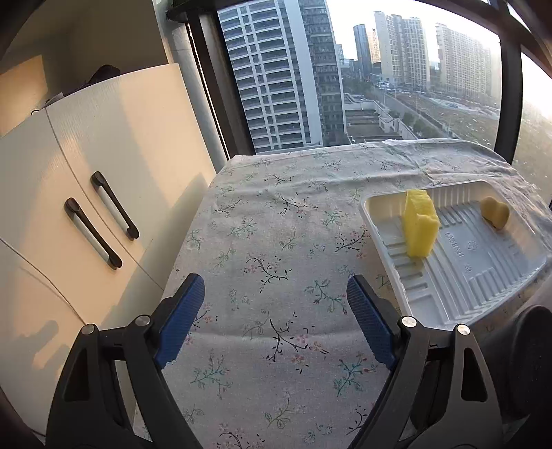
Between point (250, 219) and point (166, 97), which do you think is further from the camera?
point (166, 97)

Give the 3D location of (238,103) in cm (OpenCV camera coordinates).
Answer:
(-11.7, -38.2, 61.1)

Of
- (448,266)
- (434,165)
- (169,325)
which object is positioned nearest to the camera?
(169,325)

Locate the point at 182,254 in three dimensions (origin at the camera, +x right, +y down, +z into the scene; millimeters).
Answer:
(-133, 48, 286)

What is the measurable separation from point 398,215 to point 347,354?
19.4cm

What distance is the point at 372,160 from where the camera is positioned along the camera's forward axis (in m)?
0.379

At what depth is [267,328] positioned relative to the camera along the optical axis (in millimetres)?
188

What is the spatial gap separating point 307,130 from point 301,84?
180 mm

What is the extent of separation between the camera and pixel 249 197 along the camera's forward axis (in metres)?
0.360

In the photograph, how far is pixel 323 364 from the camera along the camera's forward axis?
15.1cm

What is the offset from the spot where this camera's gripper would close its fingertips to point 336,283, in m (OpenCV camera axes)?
(0.065, 0.031, 0.081)

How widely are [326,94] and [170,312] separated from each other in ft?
2.625

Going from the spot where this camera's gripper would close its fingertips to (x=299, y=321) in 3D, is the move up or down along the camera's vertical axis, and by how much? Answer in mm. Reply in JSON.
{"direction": "down", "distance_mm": 62}

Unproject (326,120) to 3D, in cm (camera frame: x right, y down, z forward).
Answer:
(19.6, -37.7, 72.5)

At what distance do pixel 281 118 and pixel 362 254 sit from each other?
640mm

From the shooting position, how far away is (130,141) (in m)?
0.296

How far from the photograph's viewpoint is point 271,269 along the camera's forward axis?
0.793 feet

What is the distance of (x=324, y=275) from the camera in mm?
221

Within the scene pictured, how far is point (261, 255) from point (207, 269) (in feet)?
0.234

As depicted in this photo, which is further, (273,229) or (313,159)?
(313,159)

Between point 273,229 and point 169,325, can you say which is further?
point 273,229

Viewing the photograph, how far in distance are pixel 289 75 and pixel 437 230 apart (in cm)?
68.9

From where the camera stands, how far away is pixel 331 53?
0.549m

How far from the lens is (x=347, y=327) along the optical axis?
0.564 feet

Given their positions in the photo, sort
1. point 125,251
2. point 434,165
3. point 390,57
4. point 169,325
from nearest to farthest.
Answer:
point 169,325, point 125,251, point 434,165, point 390,57

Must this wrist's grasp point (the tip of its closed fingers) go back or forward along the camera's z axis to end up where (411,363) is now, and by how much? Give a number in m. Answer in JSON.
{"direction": "back", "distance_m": 0.084}

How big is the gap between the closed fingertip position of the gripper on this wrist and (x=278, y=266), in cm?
11.5
